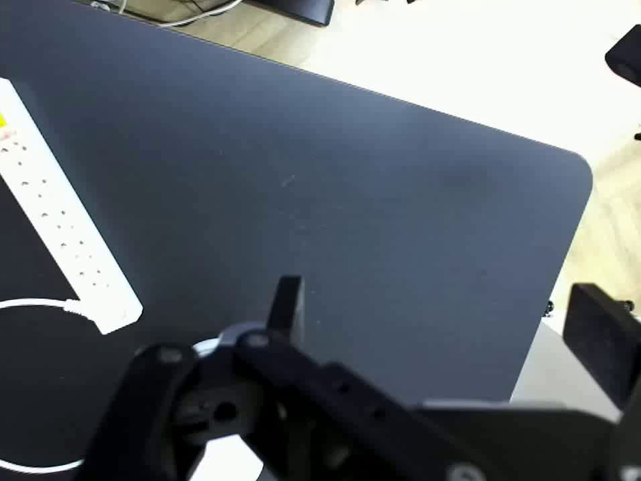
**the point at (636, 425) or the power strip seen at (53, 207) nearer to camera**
The point at (636, 425)

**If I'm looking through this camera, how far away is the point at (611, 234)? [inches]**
61.9 inches

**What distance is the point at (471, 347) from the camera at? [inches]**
30.8 inches

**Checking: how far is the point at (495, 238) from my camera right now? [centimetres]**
73.2 centimetres

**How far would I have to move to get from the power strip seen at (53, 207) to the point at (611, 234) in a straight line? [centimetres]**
160.3 centimetres

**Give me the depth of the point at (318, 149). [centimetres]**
65.6 centimetres

